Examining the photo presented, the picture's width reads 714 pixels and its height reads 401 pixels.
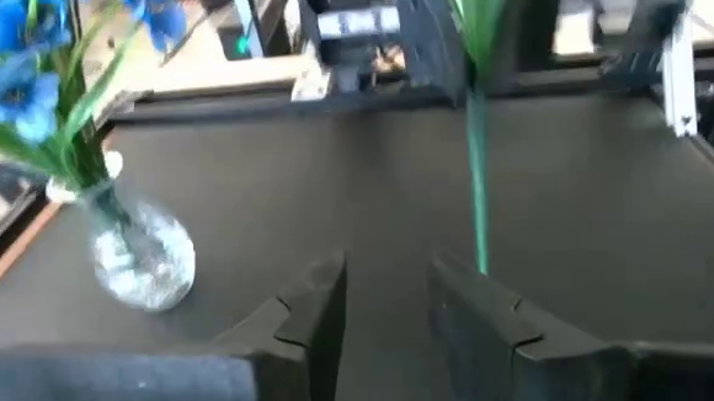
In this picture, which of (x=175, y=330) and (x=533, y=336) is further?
(x=175, y=330)

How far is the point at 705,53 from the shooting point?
0.516 metres

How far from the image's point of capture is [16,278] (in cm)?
39.3

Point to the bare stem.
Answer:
(478, 240)

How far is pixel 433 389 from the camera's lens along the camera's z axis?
272mm

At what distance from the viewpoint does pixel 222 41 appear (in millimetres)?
1992

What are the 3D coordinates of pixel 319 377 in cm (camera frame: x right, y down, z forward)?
(-0.6, 2.8, 6.3)

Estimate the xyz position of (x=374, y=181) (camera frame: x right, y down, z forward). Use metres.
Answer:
(0.019, -0.021, 0.433)

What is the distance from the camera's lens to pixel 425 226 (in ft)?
1.240

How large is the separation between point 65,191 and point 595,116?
20.85 inches

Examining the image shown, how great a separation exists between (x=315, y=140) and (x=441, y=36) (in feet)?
1.195

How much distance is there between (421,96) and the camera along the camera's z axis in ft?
1.734

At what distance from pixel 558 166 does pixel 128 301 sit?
43.2cm

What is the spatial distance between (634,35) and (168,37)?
0.736ft

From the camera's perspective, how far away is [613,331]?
0.287 meters

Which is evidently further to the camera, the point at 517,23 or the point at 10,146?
the point at 10,146

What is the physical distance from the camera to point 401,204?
403 mm

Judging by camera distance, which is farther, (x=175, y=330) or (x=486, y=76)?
(x=175, y=330)
